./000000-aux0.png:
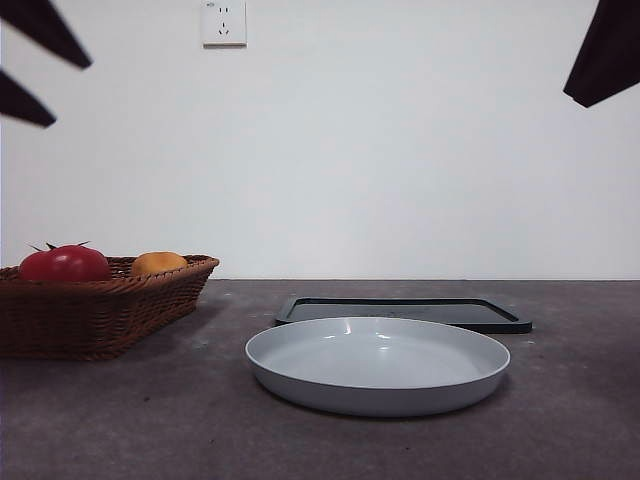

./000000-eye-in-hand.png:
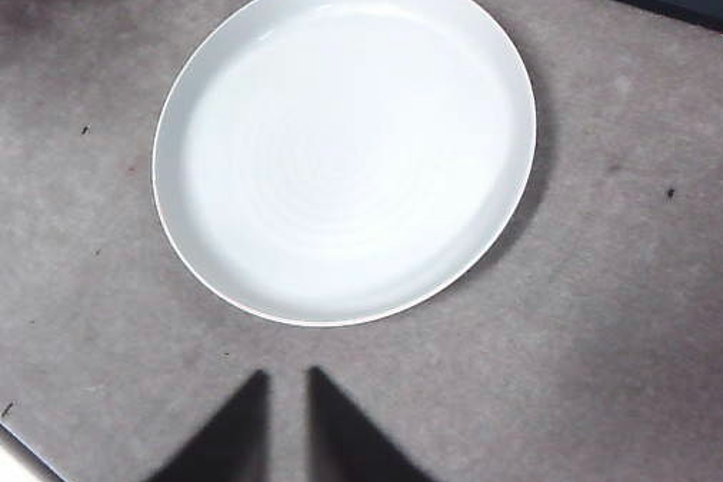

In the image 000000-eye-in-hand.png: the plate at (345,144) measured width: 19 cm
